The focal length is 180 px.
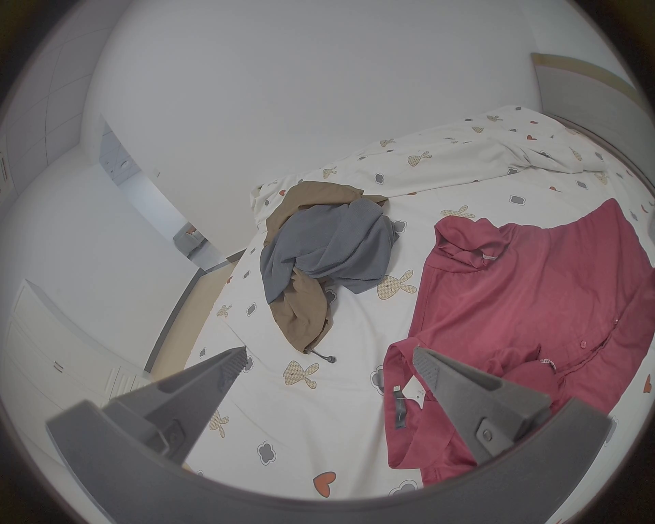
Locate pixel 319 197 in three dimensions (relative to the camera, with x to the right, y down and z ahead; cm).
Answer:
(-2.2, -16.6, 43.2)

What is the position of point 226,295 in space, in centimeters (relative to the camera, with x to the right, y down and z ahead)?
(-42.5, 13.9, 67.8)

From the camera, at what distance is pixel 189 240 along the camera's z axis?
3.759 metres

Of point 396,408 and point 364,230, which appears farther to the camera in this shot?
point 364,230

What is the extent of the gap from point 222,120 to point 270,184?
555 millimetres

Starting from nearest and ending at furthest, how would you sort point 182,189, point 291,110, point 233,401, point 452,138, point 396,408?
point 396,408 → point 233,401 → point 452,138 → point 291,110 → point 182,189

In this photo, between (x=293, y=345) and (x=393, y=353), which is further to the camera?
(x=293, y=345)

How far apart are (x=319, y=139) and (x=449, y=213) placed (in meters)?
0.823

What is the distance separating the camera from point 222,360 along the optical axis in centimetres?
6.9

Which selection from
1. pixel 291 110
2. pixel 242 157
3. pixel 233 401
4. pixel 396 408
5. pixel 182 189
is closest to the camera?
pixel 396 408

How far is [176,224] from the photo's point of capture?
380.5 cm

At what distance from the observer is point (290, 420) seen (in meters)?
0.247

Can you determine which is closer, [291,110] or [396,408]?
[396,408]

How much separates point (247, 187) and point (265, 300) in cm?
102.1

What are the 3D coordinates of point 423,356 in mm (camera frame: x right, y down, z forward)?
(49, 48, 78)

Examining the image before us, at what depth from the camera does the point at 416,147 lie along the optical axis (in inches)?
21.62

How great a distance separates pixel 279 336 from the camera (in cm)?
40.0

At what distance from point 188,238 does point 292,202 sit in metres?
4.685

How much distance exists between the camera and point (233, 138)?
0.920 m

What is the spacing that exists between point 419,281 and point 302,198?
359 millimetres

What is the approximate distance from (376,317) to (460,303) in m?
0.148

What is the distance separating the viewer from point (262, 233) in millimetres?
911

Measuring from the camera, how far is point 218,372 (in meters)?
0.063
